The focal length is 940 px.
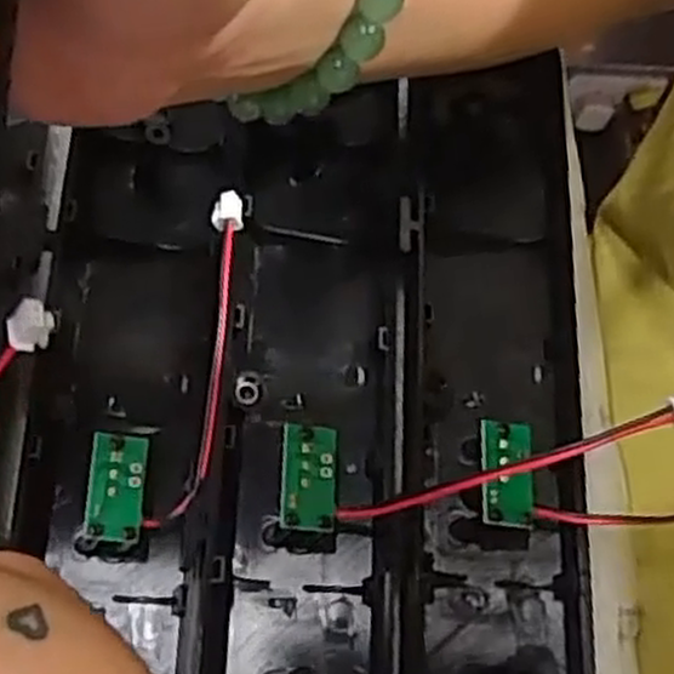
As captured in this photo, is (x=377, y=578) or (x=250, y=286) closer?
(x=377, y=578)

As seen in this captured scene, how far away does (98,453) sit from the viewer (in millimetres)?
256

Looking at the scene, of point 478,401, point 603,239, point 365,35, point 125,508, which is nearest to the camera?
point 365,35

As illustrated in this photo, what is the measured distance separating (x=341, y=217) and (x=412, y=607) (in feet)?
0.409

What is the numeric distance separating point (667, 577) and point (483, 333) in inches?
3.60

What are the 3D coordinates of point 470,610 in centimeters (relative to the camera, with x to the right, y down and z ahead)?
(3.8, 7.8, 26.9)

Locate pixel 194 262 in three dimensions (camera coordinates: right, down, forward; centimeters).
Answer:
(-4.5, -2.3, 29.9)

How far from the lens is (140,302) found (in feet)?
0.965

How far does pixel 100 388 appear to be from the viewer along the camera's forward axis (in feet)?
0.925

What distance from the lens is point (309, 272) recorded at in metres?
0.302

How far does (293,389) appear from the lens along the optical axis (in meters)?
0.289

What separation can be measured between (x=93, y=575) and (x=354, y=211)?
0.462 feet

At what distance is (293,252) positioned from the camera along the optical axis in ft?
0.993

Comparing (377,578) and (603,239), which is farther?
(603,239)

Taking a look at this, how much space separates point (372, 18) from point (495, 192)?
4.61 inches

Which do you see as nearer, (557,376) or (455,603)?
(455,603)

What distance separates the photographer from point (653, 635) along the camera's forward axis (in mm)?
283

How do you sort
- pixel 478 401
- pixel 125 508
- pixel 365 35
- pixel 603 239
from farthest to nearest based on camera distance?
pixel 603 239 > pixel 478 401 > pixel 125 508 > pixel 365 35

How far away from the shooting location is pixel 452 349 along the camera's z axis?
300 millimetres

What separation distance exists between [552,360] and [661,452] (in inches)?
1.78

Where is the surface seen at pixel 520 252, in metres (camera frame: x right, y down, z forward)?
(0.059, -0.027, 0.313)

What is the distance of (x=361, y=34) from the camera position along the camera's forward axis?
215 mm

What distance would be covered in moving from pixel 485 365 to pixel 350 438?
1.93 inches
